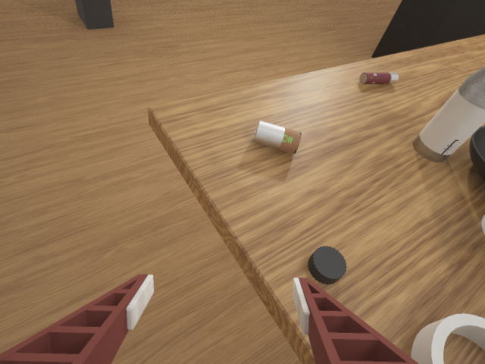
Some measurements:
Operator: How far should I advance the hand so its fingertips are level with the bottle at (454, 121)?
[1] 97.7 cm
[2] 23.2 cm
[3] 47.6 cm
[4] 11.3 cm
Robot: [2] 23.2 cm
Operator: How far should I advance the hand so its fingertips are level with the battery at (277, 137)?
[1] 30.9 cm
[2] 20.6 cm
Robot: [2] 20.6 cm
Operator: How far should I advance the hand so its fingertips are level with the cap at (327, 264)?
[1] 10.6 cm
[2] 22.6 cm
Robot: [1] 10.6 cm
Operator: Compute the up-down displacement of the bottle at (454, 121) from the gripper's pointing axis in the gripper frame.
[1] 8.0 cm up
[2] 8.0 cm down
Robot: [1] 8.0 cm up
